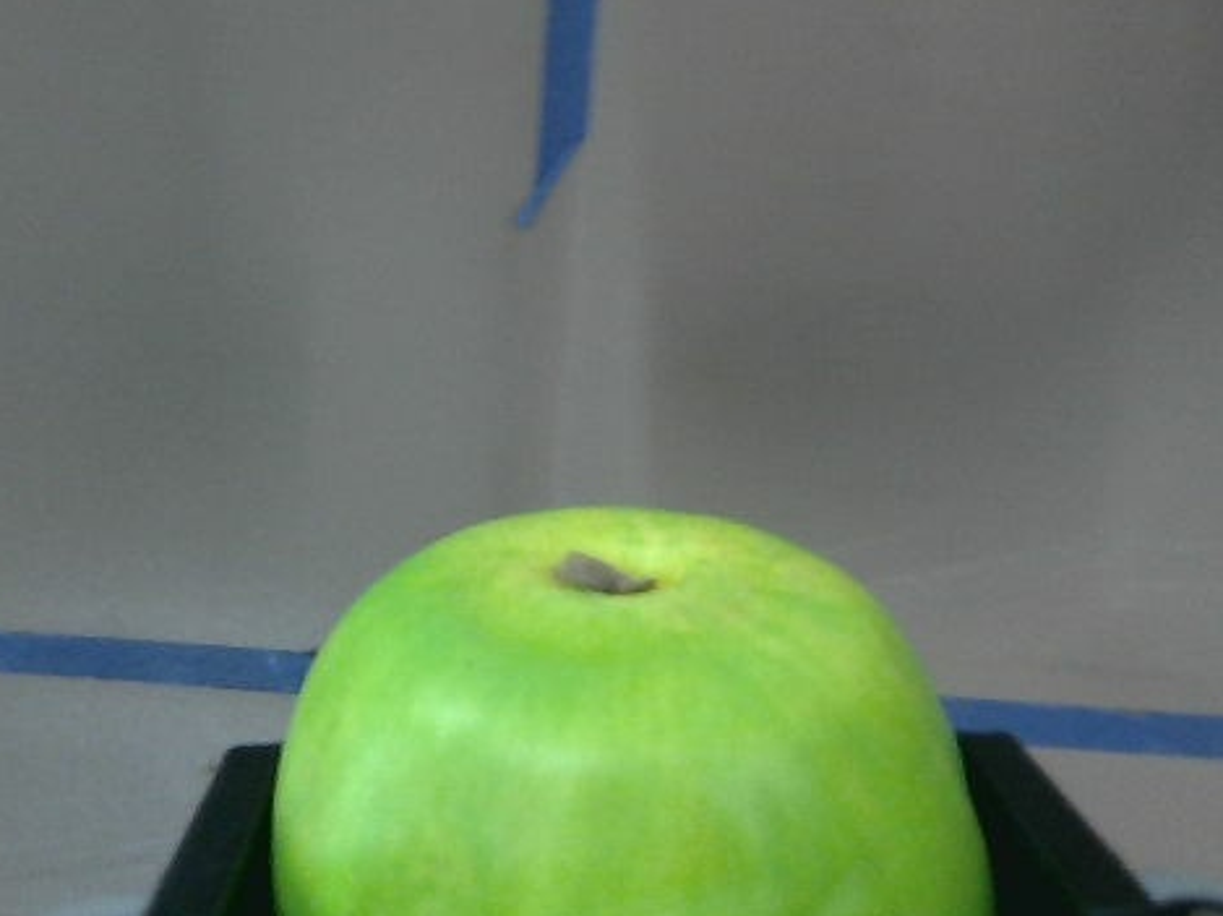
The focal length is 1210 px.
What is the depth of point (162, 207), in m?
0.249
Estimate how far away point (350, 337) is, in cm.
25.0
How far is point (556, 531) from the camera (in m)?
0.161
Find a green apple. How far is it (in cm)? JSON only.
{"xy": [598, 734], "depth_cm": 11.9}
